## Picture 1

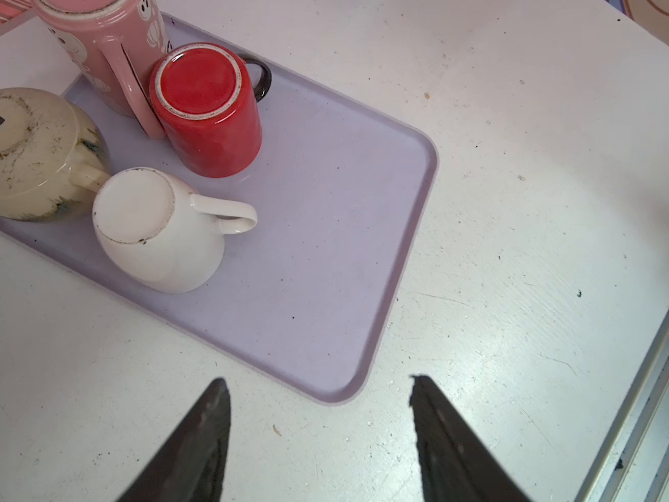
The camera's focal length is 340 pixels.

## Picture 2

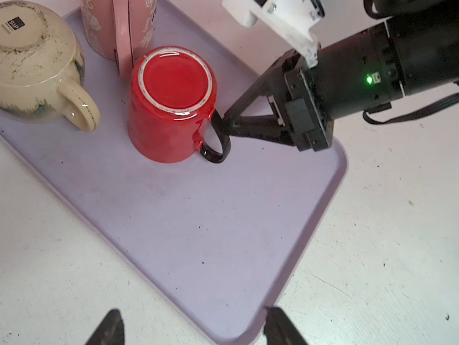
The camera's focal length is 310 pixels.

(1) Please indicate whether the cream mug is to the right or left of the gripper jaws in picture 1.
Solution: left
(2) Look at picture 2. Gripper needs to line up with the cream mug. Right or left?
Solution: left
